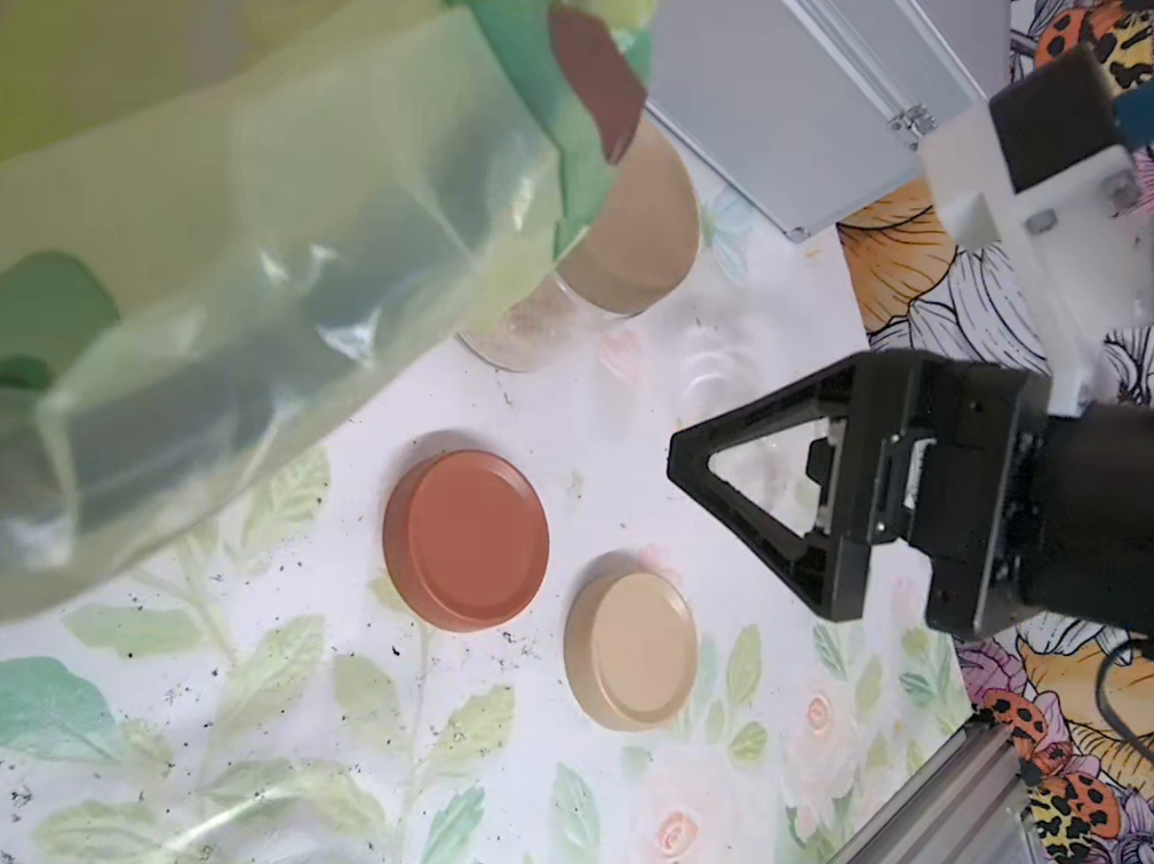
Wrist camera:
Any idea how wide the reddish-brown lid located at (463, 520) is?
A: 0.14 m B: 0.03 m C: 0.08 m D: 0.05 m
C
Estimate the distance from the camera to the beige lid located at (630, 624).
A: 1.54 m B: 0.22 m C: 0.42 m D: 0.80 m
C
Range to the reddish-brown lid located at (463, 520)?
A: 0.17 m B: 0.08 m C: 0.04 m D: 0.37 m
D
